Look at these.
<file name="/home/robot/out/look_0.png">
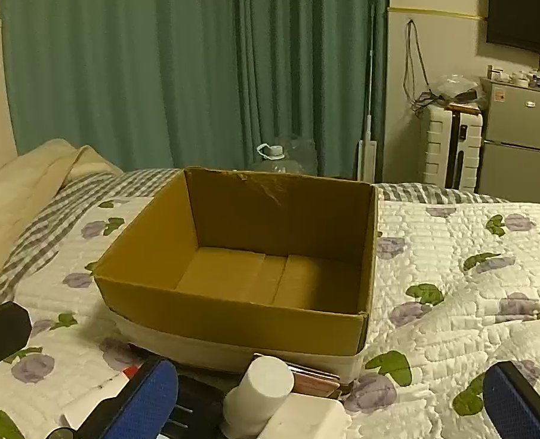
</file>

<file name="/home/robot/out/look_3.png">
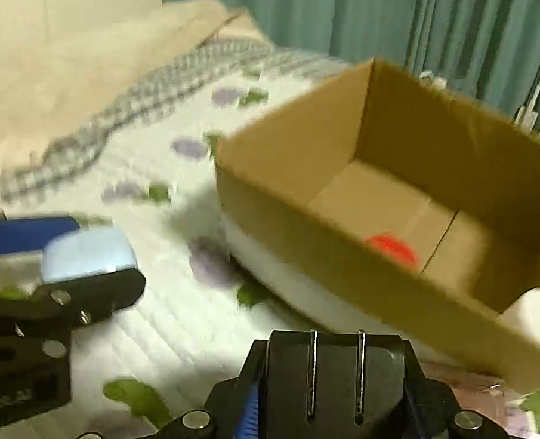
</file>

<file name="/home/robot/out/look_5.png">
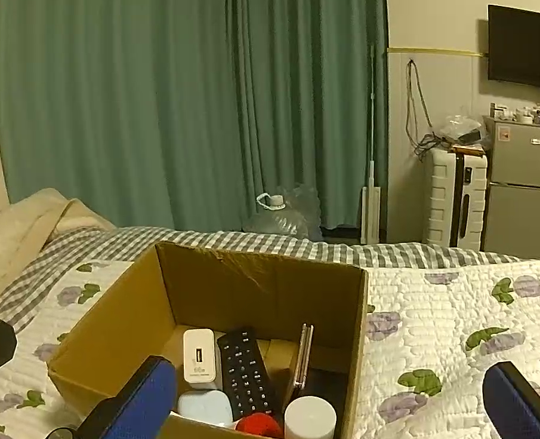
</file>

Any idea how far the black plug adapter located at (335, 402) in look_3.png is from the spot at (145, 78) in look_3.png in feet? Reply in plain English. Around 1.8 ft, point to point.
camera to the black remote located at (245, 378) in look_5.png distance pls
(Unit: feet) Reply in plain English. About 1.1 ft.
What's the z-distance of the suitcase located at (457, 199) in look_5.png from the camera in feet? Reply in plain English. Roughly 5.1 ft.
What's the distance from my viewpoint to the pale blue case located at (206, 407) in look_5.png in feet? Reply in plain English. 0.9 ft, roughly.
